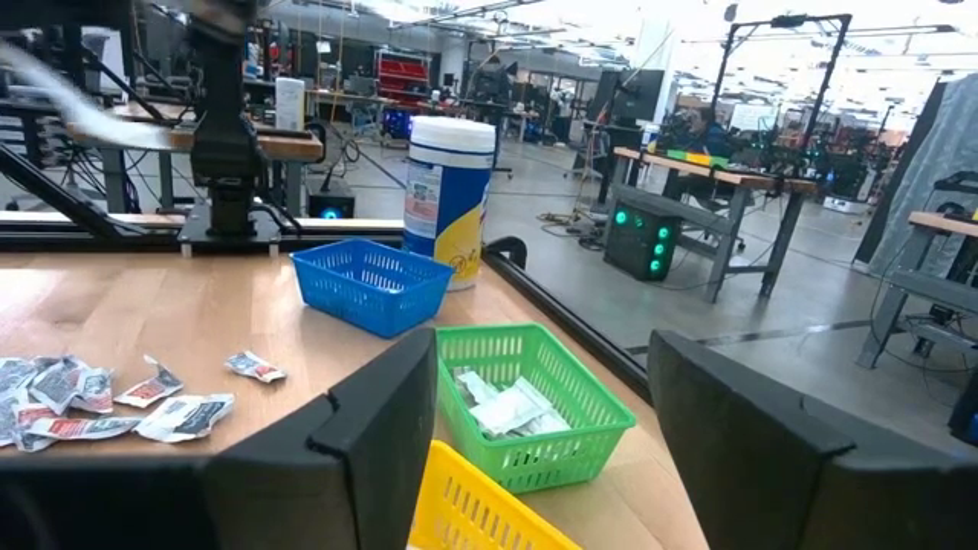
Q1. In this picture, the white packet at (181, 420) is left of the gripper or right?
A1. left

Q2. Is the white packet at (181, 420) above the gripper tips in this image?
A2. No

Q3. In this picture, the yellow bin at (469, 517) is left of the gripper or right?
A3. left

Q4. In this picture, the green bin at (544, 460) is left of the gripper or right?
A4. right

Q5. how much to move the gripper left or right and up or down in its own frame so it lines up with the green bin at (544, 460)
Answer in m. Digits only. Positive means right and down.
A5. (0.026, 0.181)

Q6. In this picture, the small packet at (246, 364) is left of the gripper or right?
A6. left

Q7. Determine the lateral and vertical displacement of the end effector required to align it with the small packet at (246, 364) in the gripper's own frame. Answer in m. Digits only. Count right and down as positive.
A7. (-0.231, 0.174)

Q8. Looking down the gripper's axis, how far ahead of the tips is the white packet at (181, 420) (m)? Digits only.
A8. 0.202

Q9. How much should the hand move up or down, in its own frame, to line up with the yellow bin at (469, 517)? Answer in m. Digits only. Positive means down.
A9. 0.159

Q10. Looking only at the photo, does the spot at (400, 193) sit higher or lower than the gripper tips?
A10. Higher

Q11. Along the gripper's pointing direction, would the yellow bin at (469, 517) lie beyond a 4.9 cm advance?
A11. Yes

